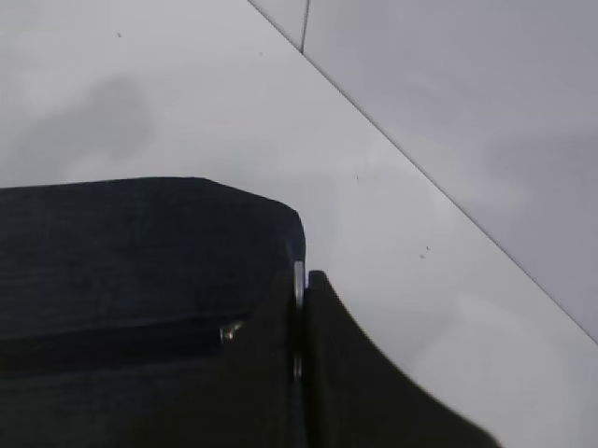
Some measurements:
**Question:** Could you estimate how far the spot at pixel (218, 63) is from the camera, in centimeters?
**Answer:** 41.6 centimeters, roughly.

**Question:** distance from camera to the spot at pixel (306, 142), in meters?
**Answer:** The camera is 0.382 meters from the spot at pixel (306, 142).

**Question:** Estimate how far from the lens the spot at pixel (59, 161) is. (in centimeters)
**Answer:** Roughly 35.4 centimeters from the viewpoint.

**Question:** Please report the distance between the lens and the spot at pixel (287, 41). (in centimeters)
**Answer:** Close to 43.5 centimeters.

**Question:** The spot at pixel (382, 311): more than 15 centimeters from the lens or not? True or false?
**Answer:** true

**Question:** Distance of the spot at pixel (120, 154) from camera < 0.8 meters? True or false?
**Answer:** true

